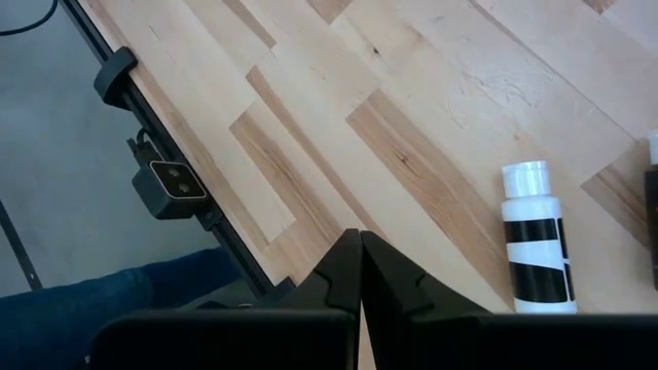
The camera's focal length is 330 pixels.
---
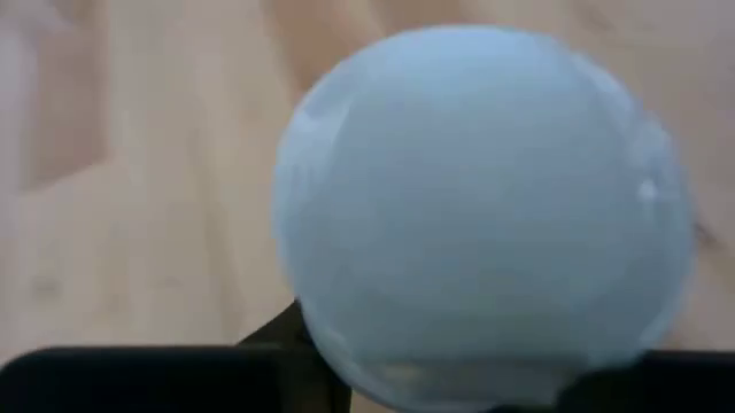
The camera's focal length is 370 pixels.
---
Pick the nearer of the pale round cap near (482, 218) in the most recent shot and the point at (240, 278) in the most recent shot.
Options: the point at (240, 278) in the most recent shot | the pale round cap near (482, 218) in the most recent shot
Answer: the pale round cap near (482, 218) in the most recent shot
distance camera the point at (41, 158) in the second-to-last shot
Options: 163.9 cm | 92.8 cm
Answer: 163.9 cm
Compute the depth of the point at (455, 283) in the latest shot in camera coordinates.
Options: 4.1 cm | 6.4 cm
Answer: 6.4 cm
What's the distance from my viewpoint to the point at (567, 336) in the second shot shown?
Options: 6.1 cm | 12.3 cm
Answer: 6.1 cm
